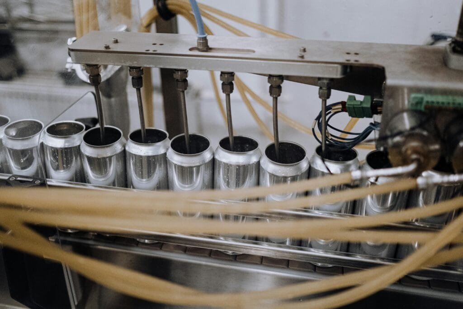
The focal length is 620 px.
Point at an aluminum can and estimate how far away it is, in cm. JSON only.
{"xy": [322, 170], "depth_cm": 81.8}
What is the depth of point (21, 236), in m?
0.767
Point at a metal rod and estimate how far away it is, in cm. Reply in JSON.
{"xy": [185, 121], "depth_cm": 84.9}
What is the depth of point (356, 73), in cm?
80.6
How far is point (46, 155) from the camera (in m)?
0.870
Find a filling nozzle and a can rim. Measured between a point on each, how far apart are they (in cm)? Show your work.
Filling nozzle: pixel (275, 94), depth ~ 80.6 cm
Can rim: pixel (237, 152), depth ~ 83.8 cm
Offset across the image ~ 8.9 cm
Depth offset = 83.8 - 80.6 = 3.2 cm
Straight-line distance = sqrt(offset across the image**2 + depth offset**2) = sqrt(8.9**2 + 3.2**2) = 9.5 cm
